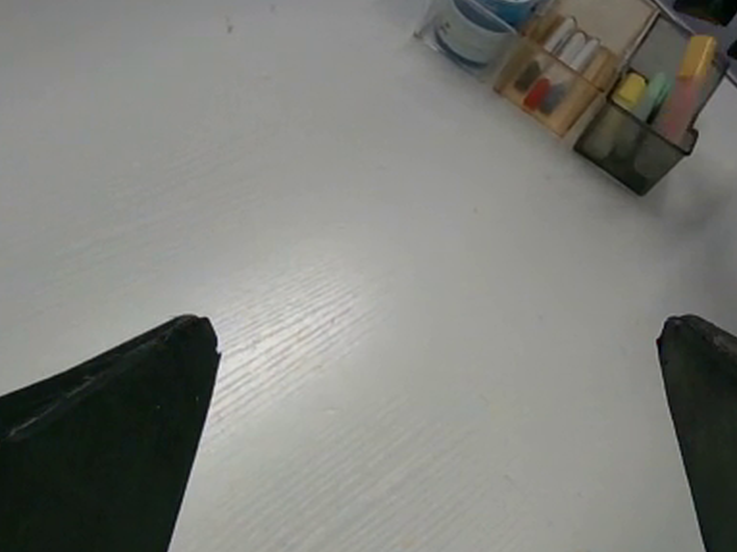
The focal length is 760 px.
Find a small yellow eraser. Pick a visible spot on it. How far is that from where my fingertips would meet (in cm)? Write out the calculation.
Where the fingertips would meet: at (435, 329), depth ≈ 14.9 cm
Small yellow eraser: at (701, 49), depth ≈ 65.1 cm
Forward = object depth − fingertip depth = 65.1 − 14.9 = 50.2 cm
Right of the fingertips ≈ 21.1 cm
Down from the fingertips ≈ -18.9 cm
Total distance = √(forward² + right² + down²) = √(50.2² + 21.1² + (-18.9)²) = 57.6 cm
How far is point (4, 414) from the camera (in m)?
0.094
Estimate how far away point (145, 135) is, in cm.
47.9
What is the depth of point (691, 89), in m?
0.678
